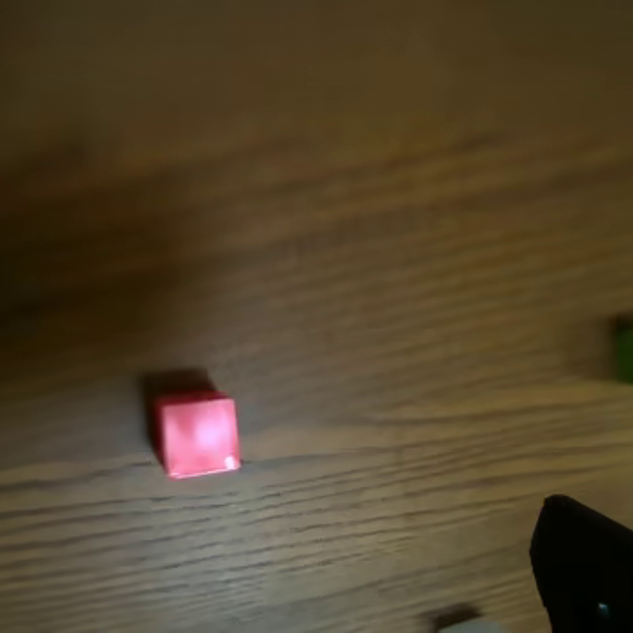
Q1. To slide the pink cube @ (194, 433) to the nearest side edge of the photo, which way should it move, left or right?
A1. Left

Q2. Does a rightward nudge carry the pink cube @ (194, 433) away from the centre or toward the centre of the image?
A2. Toward the centre

